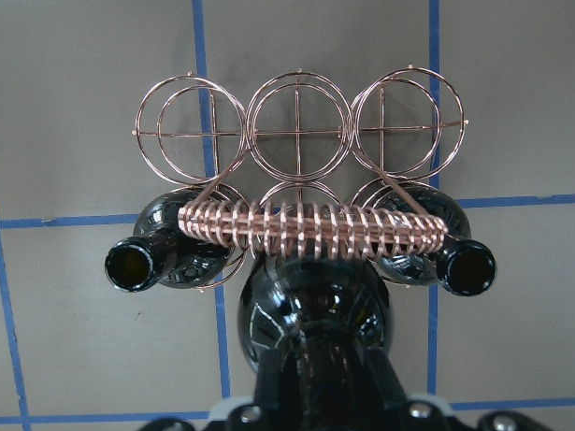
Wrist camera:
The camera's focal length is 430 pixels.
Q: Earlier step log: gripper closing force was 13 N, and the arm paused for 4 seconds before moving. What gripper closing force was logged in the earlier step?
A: The logged gripper closing force was 13 N.
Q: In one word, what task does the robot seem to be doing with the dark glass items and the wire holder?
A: Racking
Q: How do the wrapped handle seen at [311, 230] and point [565, 121] compare, which is closer to the camera?
A: wrapped handle seen at [311, 230]
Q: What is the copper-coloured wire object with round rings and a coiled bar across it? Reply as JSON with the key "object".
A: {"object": "bottle rack"}
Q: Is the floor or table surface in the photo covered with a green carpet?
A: No, it's grey tiles.
